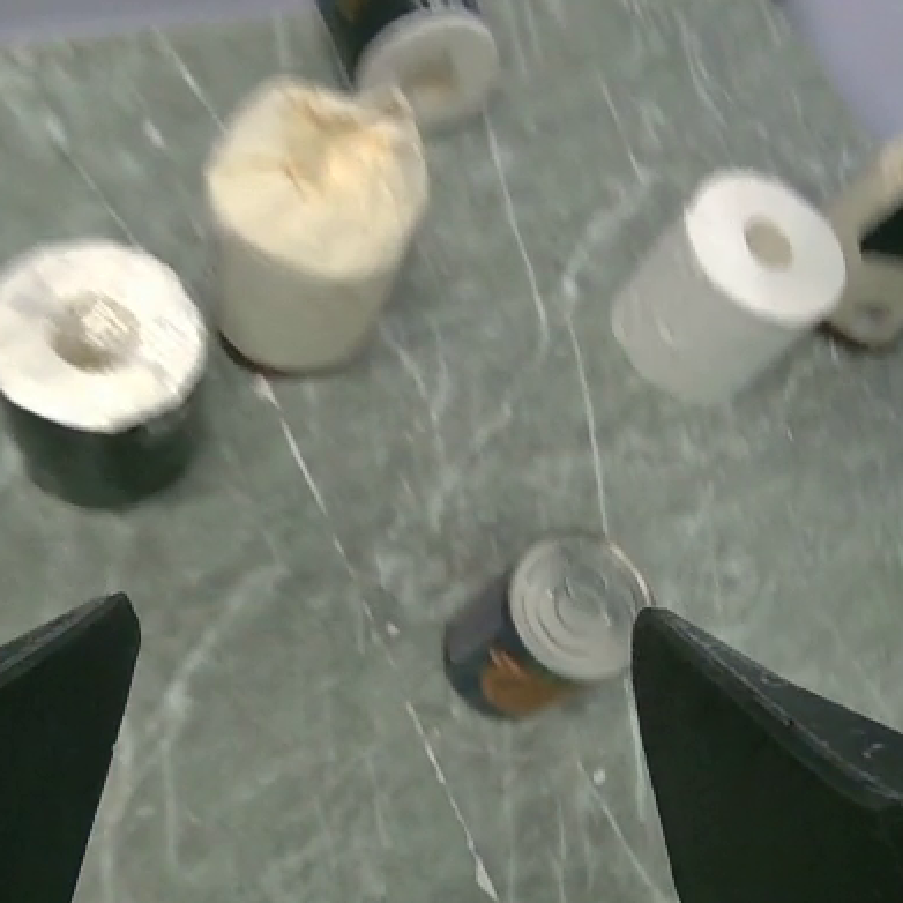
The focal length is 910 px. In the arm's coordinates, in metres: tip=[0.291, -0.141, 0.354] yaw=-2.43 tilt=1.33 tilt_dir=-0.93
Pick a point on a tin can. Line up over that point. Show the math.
Tin can: at (543, 633)
Where the gripper would land: (221, 835)
Gap right in the picture ≈ 0.129 m
Gap up in the picture ≈ 0.082 m
Picture right, in the arm's axes = (cos(yaw), sin(yaw)) = (cos(-2.43), sin(-2.43)) = (-0.757, -0.653)
Picture up, in the arm's axes = (-sin(yaw), cos(yaw)) = (0.653, -0.757)
Move = gap right × picture right + gap up × picture up = 0.129 × (-0.757, -0.653) + 0.082 × (0.653, -0.757) = (-0.044, -0.146) m
New position = tip + move = (0.291, -0.141) + (-0.044, -0.146) = (0.247, -0.287) m
Length of the move = √((-0.044)² + (-0.146)²) = 0.152 m
Lined up already (within 0.02 m)? 0.152 ≥ 0.02, so no
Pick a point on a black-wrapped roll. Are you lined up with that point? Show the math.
Black-wrapped roll: at (86, 329)
Where the gripper would land: (221, 835)
Gap right in the picture ≈ -0.090 m
Gap up in the picture ≈ 0.203 m
Picture right, in the arm's axes = (cos(yaw), sin(yaw)) = (cos(-2.43), sin(-2.43)) = (-0.757, -0.653)
Picture up, in the arm's axes = (-sin(yaw), cos(yaw)) = (0.653, -0.757)
Move = gap right × picture right + gap up × picture up = -0.090 × (-0.757, -0.653) + 0.203 × (0.653, -0.757) = (0.201, -0.095) m
New position = tip + move = (0.291, -0.141) + (0.201, -0.095) = (0.492, -0.236) m
Length of the move = √(0.201² + (-0.095)²) = 0.222 m
Lined up (within 0.02 m)? 0.222 ≥ 0.02, so no
